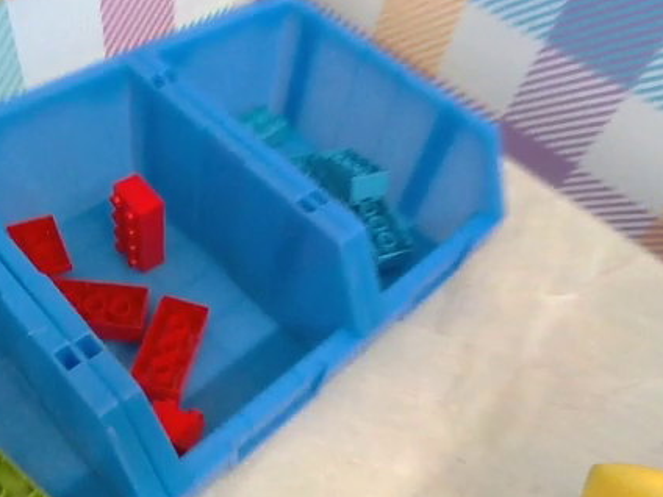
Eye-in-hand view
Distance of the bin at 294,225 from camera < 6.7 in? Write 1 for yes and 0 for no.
0
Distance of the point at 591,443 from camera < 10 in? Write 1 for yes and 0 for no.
0
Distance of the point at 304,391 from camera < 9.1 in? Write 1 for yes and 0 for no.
0
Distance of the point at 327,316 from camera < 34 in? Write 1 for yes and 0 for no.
1
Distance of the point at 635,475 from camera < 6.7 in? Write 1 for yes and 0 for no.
1
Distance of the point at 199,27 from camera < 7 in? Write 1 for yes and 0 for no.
0
